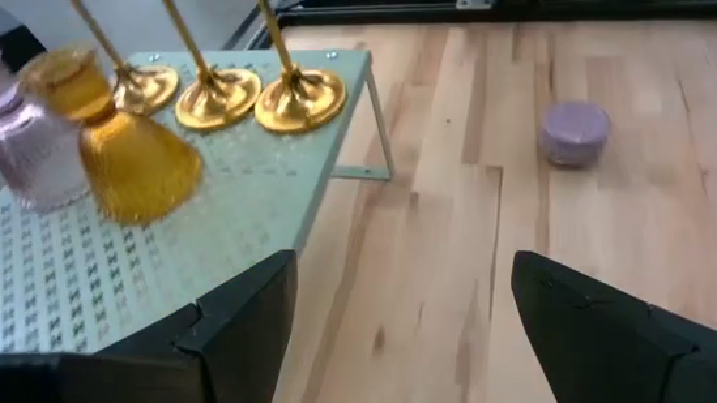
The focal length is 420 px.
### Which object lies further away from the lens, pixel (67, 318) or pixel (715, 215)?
pixel (715, 215)

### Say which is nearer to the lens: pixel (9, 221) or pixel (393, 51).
pixel (9, 221)

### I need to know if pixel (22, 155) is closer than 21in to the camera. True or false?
true

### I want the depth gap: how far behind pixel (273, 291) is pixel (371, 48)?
20.6in

